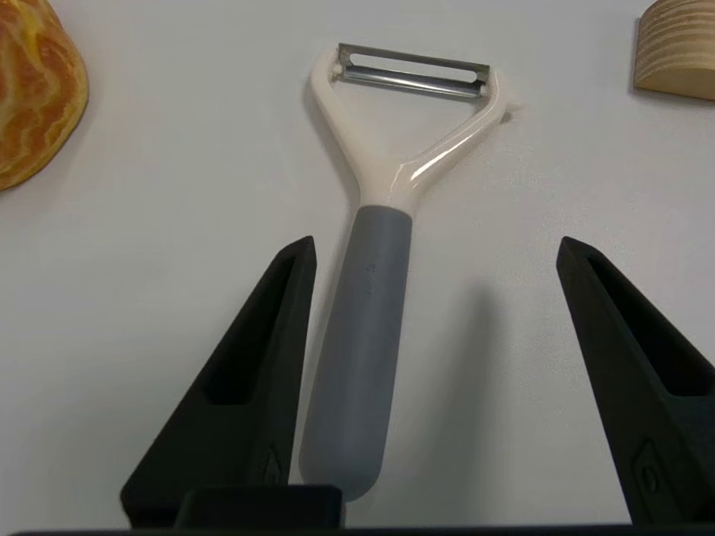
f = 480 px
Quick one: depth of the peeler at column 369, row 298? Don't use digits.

fourteen centimetres

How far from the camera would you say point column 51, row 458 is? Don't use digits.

sixteen centimetres

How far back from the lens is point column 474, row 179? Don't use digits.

sixteen centimetres

